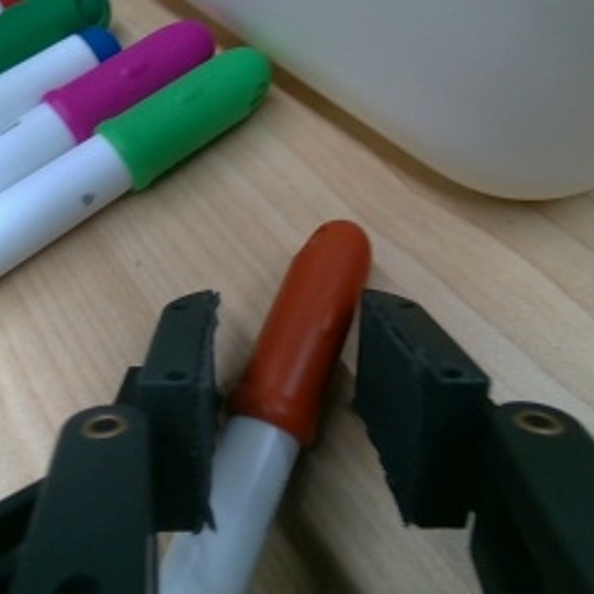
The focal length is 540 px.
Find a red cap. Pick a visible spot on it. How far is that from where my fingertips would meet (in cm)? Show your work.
Where the fingertips would meet: at (284, 328), depth ≈ 11.2 cm
Red cap: at (275, 397), depth ≈ 8.4 cm
Ahead = object depth − fingertip depth = 8.4 − 11.2 = -2.8 cm
Right of the fingertips ≈ -0.4 cm
Down from the fingertips ≈ 0.9 cm
Total distance = √(ahead² + right² + down²) = √((-2.8)² + (-0.4)² + 0.9²) = 3.0 cm
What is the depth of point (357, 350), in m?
0.091
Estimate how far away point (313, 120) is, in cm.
14.3
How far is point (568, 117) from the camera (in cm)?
9.4
